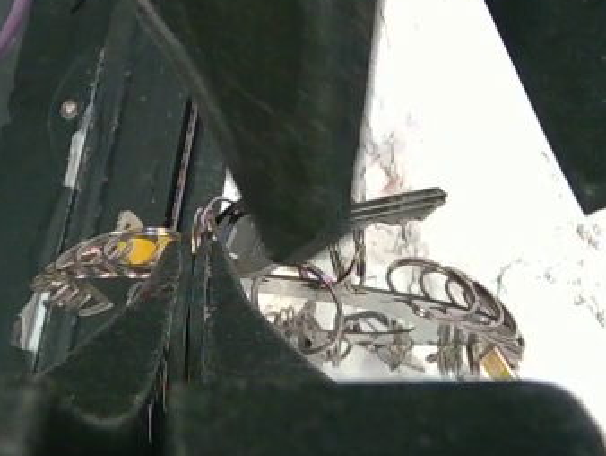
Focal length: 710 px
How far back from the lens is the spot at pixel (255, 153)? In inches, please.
It's about 3.3 inches away.
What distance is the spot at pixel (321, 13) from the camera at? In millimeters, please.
Depth: 71 millimeters.
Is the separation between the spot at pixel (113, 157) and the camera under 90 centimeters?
Yep.
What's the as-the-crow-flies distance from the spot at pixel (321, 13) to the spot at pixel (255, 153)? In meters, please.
roughly 0.020 meters
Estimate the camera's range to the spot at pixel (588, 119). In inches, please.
I'd estimate 4.9 inches.
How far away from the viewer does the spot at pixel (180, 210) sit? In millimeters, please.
Around 397 millimeters.
